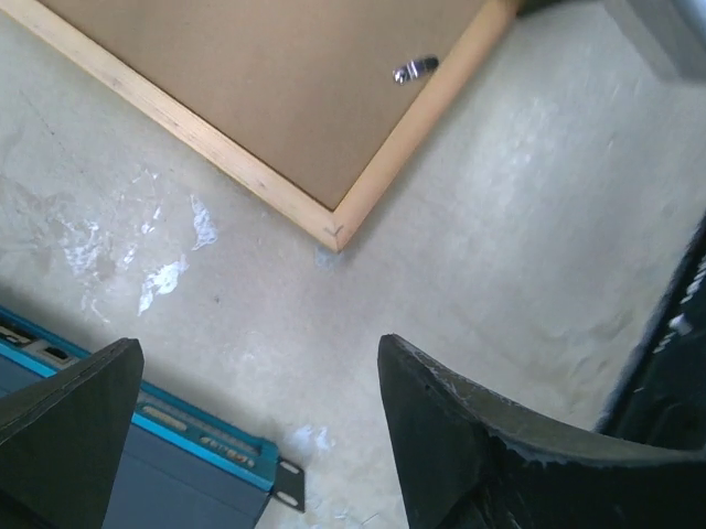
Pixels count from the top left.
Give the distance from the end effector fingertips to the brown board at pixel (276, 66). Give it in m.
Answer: Approximately 0.170 m.
